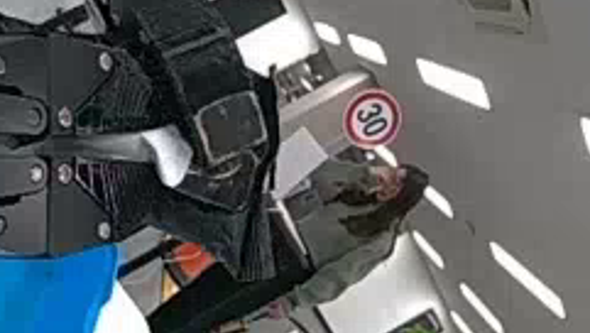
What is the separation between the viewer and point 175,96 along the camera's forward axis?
165 mm

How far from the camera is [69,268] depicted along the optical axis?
2.053ft

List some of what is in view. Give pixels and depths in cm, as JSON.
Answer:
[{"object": "package", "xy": [167, 155], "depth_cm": 16.9}]

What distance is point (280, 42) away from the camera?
7.508 meters

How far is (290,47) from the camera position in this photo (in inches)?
297.07

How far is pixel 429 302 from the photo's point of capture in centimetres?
783.0

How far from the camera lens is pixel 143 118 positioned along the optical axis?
6.46 inches

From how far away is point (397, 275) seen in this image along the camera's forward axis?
777.0 cm
